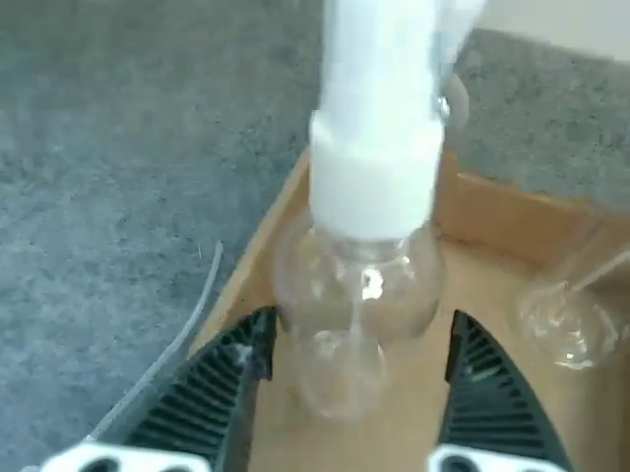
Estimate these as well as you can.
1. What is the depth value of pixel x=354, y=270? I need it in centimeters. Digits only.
9.3
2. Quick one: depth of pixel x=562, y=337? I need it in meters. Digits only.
0.177
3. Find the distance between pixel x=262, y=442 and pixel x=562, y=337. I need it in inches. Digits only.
4.8
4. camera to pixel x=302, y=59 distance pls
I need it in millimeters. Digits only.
269
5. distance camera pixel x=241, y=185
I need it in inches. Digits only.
8.7
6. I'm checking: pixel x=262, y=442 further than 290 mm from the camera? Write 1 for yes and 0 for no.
0
